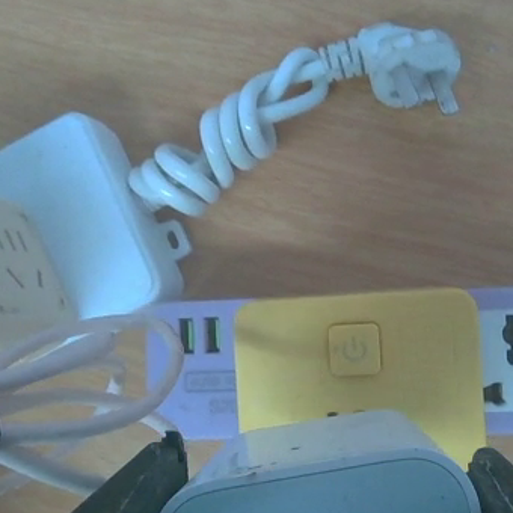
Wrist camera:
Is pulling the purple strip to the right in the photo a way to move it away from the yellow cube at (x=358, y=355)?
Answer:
No.
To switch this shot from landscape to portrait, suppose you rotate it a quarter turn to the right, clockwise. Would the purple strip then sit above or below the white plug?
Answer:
Above.
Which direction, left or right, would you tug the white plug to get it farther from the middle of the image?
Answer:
Right.
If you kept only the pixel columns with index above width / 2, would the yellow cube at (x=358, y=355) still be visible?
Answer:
Yes.
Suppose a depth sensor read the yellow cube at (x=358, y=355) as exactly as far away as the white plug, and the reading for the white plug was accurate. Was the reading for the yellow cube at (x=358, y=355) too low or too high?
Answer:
Too high.
